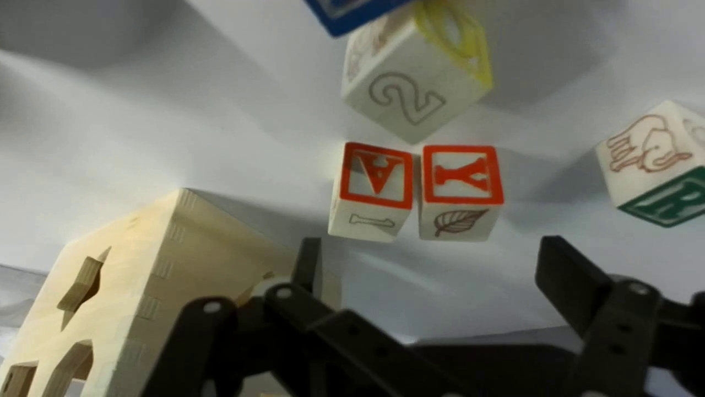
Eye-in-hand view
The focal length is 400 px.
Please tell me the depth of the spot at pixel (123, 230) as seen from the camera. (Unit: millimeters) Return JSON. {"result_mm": 227}
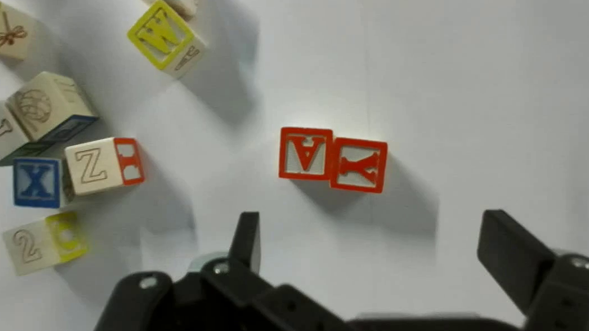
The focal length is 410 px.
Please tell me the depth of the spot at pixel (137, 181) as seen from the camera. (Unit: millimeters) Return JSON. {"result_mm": 258}
